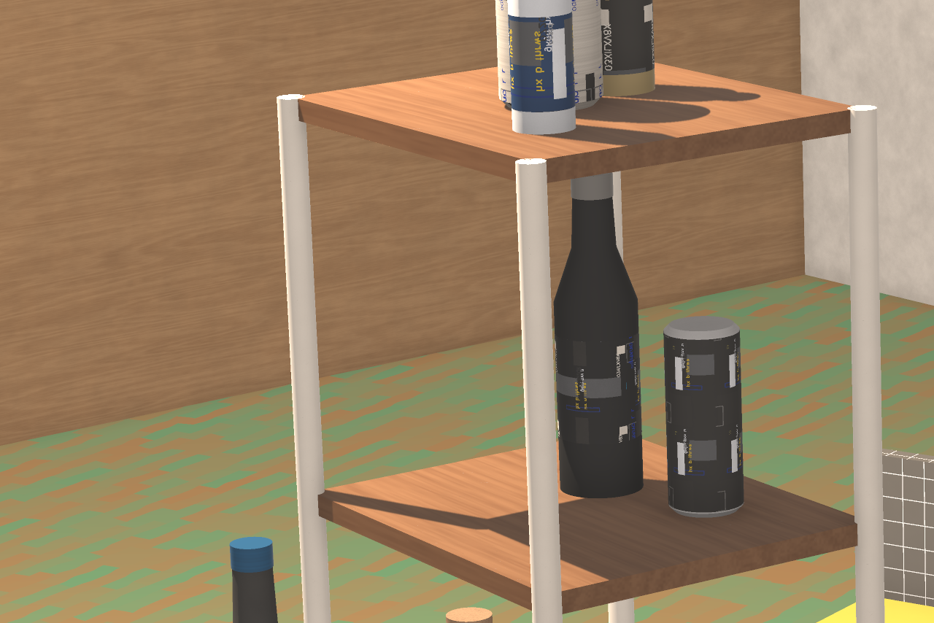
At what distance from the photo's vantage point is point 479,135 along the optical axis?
2.599 meters

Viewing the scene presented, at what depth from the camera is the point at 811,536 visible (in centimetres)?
268.3

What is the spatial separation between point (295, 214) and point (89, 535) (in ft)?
10.956

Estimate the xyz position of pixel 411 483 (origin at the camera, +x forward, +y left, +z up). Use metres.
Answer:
(2.846, 0.041, -0.125)

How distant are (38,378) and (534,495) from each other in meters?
4.144

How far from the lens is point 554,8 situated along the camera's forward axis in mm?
2575

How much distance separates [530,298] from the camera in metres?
2.517

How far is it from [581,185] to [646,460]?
241 millimetres

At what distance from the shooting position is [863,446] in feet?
8.810

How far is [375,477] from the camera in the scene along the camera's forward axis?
248.65 inches

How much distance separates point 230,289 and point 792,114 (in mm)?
4240

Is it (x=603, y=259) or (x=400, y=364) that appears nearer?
(x=603, y=259)

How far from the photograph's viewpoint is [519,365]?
6991 millimetres

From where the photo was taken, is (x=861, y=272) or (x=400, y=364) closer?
(x=861, y=272)

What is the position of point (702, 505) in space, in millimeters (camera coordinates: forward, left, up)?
(2725, -164, -135)

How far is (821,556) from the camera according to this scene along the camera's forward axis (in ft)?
19.036

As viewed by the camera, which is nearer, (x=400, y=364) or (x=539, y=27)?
(x=539, y=27)
